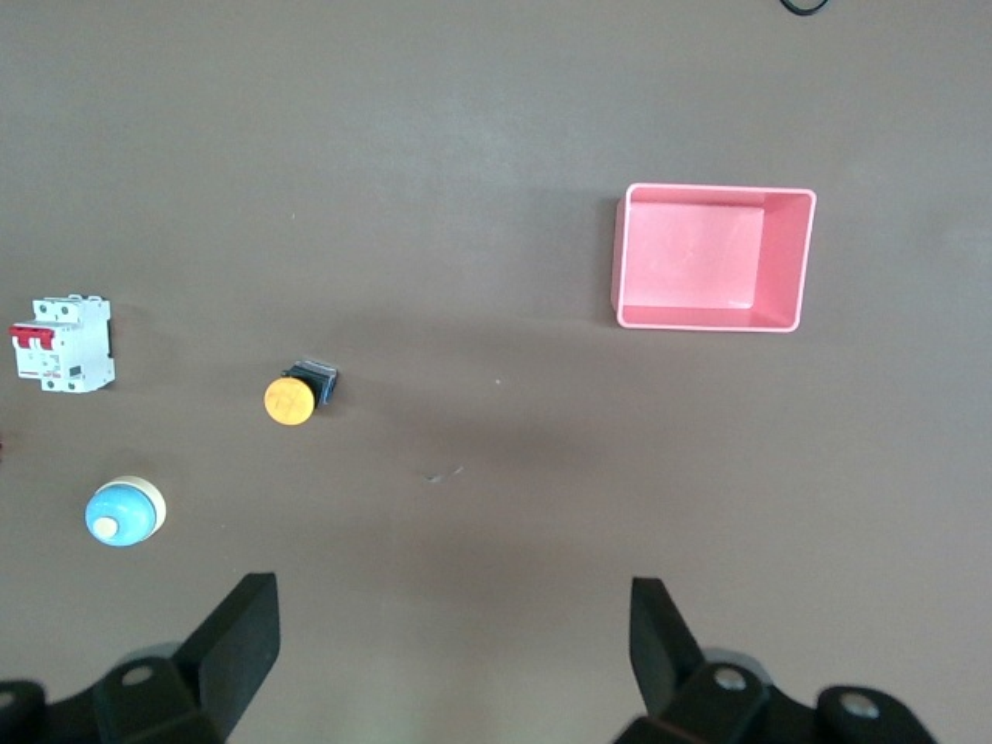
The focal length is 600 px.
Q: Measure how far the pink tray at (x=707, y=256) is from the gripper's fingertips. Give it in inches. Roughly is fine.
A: approx 17 in
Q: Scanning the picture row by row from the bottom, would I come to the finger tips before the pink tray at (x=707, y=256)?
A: Yes.
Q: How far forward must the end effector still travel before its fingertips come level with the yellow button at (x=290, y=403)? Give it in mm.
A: About 304 mm, forward only.
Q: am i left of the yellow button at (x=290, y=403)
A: no
